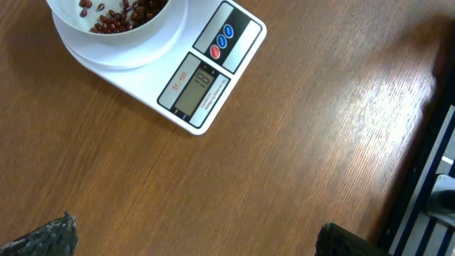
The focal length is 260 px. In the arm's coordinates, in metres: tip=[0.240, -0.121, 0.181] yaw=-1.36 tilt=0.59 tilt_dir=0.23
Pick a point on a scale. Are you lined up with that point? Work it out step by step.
Scale: pixel (178, 70)
Going straight down, the gripper lands at: (201, 197)
Error right in the image ≈ -0.027 m
Error up in the image ≈ 0.137 m
Image right, in the arm's axes = (cos(yaw), sin(yaw)) = (cos(-1.36), sin(-1.36)) = (0.209, -0.978)
Image up, in the arm's axes = (-sin(yaw), cos(yaw)) = (0.978, 0.209)
Move = error right × image right + error up × image up = -0.027 × (0.209, -0.978) + 0.137 × (0.978, 0.209) = (0.128, 0.055) m
New position = tip + move = (0.240, -0.121) + (0.128, 0.055) = (0.368, -0.066) m
Distance to move = √(0.128² + 0.055²) = 0.139 m
Lined up (within 0.02 m)? 0.139 ≥ 0.02, so no
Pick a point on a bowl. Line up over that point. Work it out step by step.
Bowl: pixel (145, 32)
Going straight down, the gripper lands at: (201, 197)
Error right in the image ≈ -0.053 m
Error up in the image ≈ 0.152 m
Image right, in the arm's axes = (cos(yaw), sin(yaw)) = (cos(-1.36), sin(-1.36)) = (0.209, -0.978)
Image up, in the arm's axes = (-sin(yaw), cos(yaw)) = (0.978, 0.209)
Move = error right × image right + error up × image up = -0.053 × (0.209, -0.978) + 0.152 × (0.978, 0.209) = (0.138, 0.084) m
New position = tip + move = (0.240, -0.121) + (0.138, 0.084) = (0.378, -0.037) m
Distance to move = √(0.138² + 0.084²) = 0.162 m
Lined up already (within 0.02 m)? 0.162 ≥ 0.02, so no
